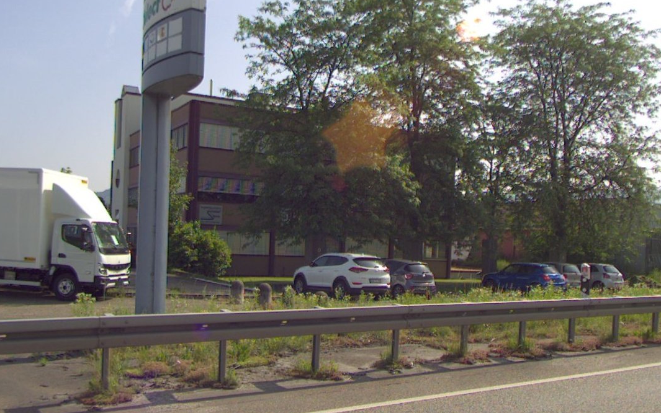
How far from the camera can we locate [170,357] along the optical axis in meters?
7.39

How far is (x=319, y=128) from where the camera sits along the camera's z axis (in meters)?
26.2

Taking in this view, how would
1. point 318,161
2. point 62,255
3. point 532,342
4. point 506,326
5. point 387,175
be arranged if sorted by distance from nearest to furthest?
point 532,342, point 506,326, point 62,255, point 318,161, point 387,175

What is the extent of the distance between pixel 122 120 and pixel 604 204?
35228mm

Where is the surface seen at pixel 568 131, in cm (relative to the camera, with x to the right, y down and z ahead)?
(1420, -425, 3899)

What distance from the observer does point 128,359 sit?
7384 mm

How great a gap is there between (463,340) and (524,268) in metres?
21.4

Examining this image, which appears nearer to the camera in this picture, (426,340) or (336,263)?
(426,340)

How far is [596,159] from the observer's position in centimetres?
3716

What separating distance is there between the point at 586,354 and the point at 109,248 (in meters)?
12.1

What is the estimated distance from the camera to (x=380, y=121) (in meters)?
28.8

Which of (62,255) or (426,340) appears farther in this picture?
(62,255)

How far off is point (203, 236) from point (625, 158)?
79.3 ft

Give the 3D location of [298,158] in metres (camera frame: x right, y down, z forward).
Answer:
(-1.61, -2.19, 29.53)

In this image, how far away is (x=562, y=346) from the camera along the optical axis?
10258 millimetres

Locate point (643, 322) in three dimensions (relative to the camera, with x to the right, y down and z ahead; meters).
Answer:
(6.05, 2.19, 12.43)

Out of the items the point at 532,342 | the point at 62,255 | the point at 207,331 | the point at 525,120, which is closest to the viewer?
the point at 207,331

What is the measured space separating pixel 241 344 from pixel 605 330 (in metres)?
7.09

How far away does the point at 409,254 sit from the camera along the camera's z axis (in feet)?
108

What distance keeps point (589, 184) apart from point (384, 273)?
74.6ft

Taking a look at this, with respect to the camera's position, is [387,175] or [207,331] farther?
[387,175]

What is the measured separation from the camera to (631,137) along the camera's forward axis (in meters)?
37.7

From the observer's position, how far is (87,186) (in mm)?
17398
